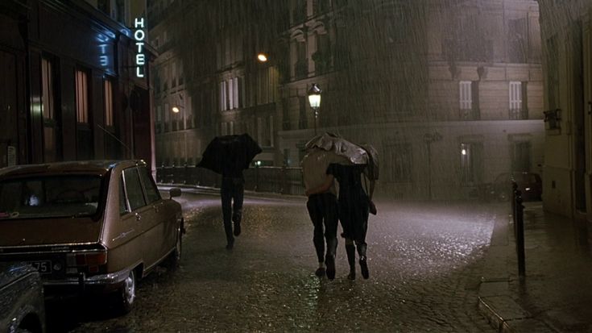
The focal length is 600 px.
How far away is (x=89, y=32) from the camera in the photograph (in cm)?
1788

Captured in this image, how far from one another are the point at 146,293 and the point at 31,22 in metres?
9.31

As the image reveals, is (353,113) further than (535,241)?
Yes

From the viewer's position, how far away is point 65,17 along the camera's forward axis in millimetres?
16031

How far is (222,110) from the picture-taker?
167 feet

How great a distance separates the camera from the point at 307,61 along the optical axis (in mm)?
39094

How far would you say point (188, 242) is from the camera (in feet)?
38.4

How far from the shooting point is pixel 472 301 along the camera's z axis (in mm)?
6891

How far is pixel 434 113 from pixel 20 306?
30112mm

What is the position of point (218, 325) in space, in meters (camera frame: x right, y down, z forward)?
(-0.77, 1.57, 5.96)

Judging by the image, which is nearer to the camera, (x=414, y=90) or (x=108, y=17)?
(x=108, y=17)

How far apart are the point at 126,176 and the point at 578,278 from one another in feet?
18.4

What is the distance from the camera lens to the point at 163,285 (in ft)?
25.7

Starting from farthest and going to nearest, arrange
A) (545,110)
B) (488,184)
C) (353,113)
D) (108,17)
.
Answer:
(353,113), (488,184), (108,17), (545,110)

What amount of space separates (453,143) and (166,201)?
25925 mm

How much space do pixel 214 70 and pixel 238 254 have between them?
43.1 meters

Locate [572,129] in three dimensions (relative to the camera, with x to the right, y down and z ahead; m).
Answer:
(6.23, -0.84, 13.58)

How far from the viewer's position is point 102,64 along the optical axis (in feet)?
62.2

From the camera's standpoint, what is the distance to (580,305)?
612 cm

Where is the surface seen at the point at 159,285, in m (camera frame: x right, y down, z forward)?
(-1.79, 1.55, 7.87)

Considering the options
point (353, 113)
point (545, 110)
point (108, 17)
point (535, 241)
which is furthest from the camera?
point (353, 113)

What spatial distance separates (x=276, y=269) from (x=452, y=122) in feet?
82.7

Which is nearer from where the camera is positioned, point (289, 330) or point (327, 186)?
point (289, 330)
